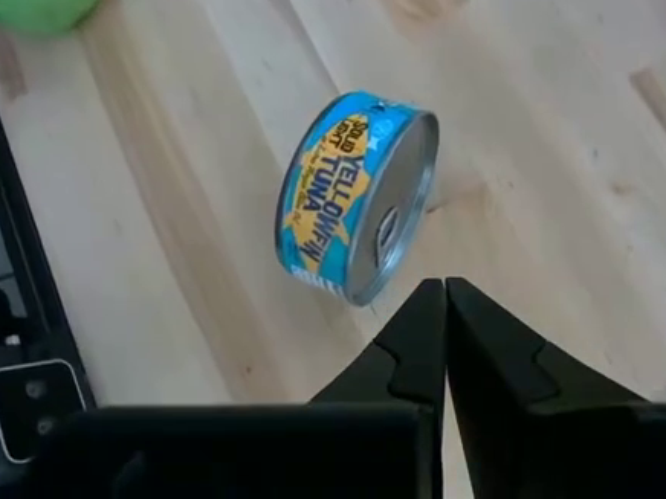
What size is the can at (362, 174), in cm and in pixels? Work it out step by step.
Real size ~ 7.4 cm
Edge pixels: (316, 286), (392, 102)
Apparent size = sqrt((392 - 316)**2 + (286 - 102)**2) = 199 px
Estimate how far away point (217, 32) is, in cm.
28.4
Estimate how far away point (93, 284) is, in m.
0.268
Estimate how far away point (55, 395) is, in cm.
23.3
